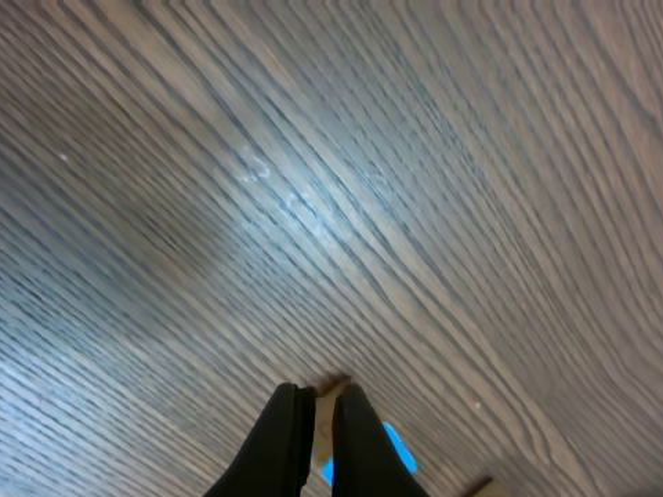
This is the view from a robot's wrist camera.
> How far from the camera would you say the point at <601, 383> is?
Around 24.8 centimetres
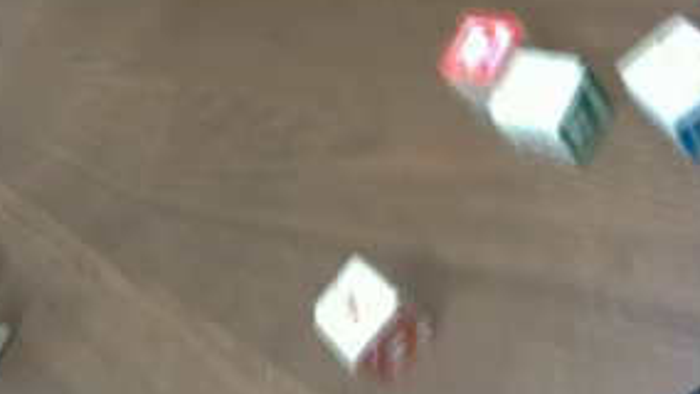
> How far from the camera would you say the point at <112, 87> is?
Around 57.1 centimetres
